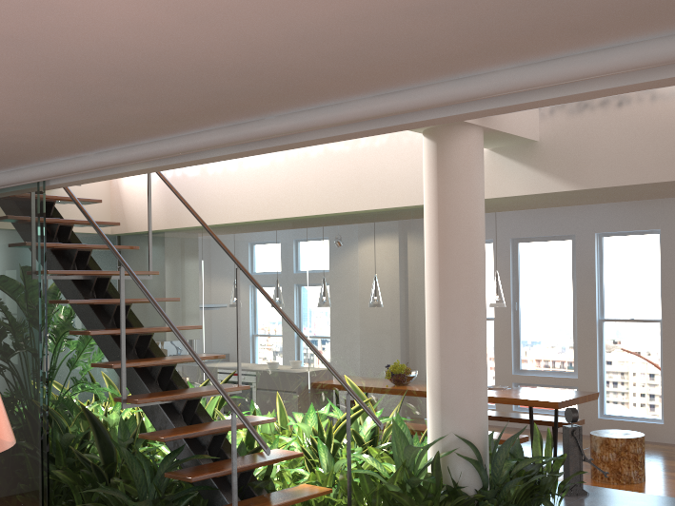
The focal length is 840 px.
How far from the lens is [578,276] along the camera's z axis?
9.86 meters

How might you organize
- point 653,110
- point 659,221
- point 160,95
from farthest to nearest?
point 659,221
point 653,110
point 160,95

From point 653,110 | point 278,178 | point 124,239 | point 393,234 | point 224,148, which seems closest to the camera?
point 224,148

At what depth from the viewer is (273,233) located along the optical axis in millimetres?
6639

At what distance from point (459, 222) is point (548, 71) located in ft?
6.96

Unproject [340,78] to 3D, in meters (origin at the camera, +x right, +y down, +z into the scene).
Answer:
(0.01, -0.53, 2.57)

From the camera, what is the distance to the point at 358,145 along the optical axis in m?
5.92

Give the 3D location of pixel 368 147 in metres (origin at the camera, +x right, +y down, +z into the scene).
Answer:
(0.22, -0.72, 5.87)

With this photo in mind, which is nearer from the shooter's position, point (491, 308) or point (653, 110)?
point (653, 110)

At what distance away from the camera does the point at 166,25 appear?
2.04 meters

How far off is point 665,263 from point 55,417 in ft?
22.1

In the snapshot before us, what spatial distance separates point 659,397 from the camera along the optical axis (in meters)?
9.29

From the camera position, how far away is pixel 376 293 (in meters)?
5.97

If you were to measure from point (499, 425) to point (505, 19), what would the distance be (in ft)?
29.5

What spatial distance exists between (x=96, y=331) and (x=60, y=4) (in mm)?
2787

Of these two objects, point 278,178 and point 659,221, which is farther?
point 659,221

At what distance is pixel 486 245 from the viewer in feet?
35.4

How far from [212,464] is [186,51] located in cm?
248

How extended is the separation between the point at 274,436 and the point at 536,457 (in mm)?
1692

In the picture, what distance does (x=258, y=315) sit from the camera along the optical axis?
673 centimetres

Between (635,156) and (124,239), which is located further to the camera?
(124,239)

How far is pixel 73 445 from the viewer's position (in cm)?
517

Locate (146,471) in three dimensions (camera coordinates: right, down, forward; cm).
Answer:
(-92, 105, 401)
